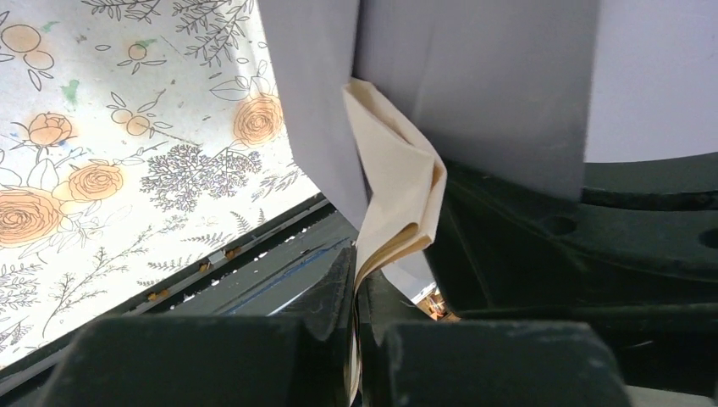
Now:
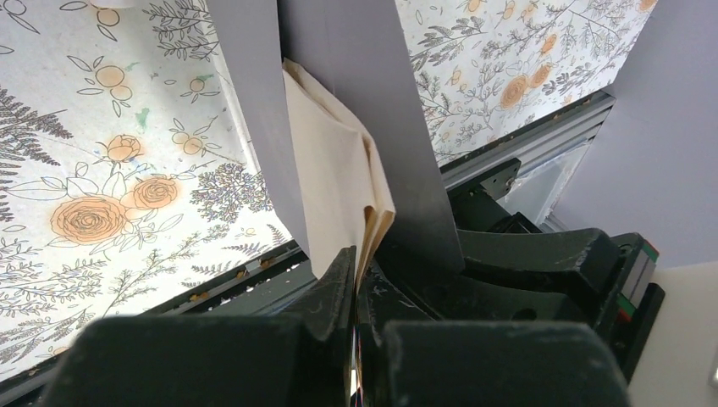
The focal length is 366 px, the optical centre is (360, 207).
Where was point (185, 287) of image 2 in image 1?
[142, 286]
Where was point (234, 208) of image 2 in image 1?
[191, 195]
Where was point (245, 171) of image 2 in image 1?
[203, 153]
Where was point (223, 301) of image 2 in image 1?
[186, 298]
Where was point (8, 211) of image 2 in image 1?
out of view
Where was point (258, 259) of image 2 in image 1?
[222, 250]
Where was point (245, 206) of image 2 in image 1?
[205, 192]
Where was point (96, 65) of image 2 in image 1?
[1, 23]
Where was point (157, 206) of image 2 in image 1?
[100, 197]
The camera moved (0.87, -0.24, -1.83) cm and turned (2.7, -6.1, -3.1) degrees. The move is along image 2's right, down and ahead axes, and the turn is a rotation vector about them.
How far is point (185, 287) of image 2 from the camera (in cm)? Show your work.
In image 1: (142, 286)
Lens distortion: small
Without the rotation = (142, 286) rotated by (-2.7, 6.1, 3.1) degrees = (186, 289)
Disparity in y = 289 − 287 = 2 px, too small to triangulate
Estimated depth ≈ 32.0 cm
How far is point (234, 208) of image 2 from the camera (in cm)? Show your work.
In image 1: (191, 195)
Lens distortion: small
Without the rotation = (191, 195) rotated by (-2.7, 6.1, 3.1) degrees = (237, 205)
Disparity in x = 237 − 234 = 3 px, too small to triangulate
Estimated depth ≈ 29.2 cm
